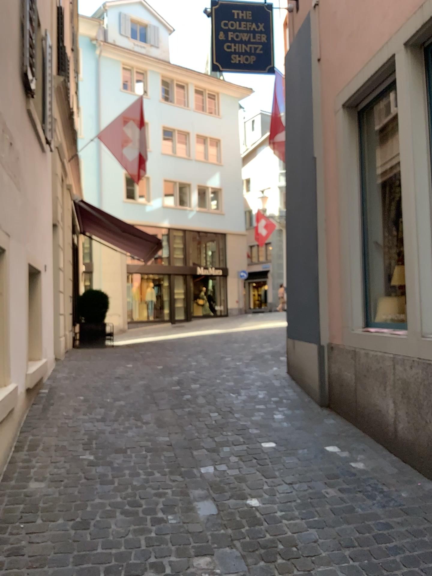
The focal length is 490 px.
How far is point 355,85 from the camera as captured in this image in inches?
160

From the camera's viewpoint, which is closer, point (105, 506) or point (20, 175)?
point (105, 506)

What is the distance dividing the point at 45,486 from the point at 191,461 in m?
0.98

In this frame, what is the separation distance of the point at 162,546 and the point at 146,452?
1.20m

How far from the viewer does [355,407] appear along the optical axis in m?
4.13

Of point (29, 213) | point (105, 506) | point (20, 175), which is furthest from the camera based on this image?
point (29, 213)

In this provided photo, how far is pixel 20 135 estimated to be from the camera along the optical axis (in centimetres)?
425

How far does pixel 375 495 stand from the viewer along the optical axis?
288cm

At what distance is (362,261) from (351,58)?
176 cm

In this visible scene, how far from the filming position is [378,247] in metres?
4.20

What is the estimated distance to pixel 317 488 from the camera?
118 inches

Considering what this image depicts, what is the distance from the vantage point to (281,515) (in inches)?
106

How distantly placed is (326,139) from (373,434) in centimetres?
285

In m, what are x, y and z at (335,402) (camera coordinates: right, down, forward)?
(1.10, 1.08, 4.52)

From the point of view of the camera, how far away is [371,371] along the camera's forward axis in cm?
386

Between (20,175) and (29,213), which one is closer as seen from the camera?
(20,175)

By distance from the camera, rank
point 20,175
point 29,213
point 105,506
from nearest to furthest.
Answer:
1. point 105,506
2. point 20,175
3. point 29,213

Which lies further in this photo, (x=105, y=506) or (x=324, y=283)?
(x=324, y=283)

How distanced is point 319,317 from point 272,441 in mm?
1548

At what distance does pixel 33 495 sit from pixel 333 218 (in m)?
3.44

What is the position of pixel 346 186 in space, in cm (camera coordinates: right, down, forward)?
(119, -92, 448)

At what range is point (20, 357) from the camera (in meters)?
3.96

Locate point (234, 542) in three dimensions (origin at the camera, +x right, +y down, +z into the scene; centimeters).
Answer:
(9, 130, 247)
